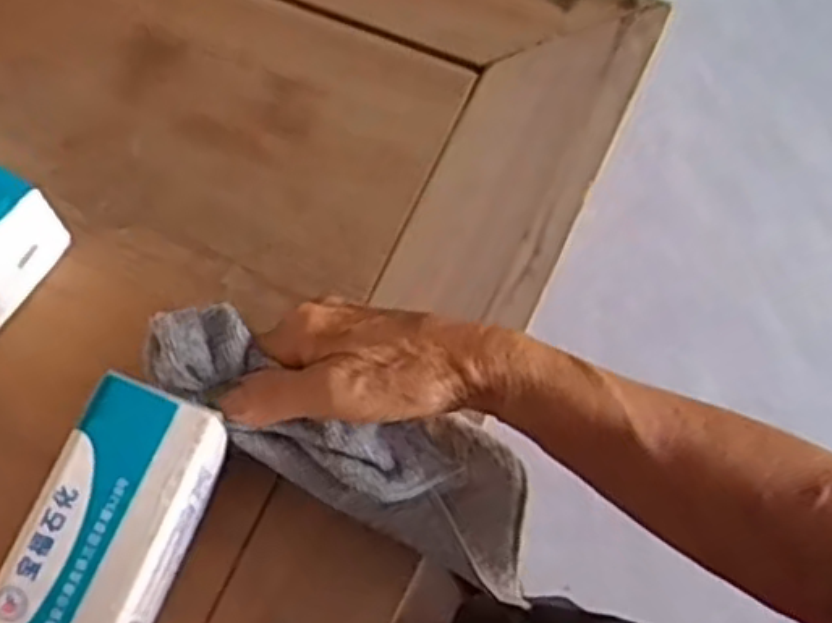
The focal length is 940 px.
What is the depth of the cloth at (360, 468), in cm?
41.9
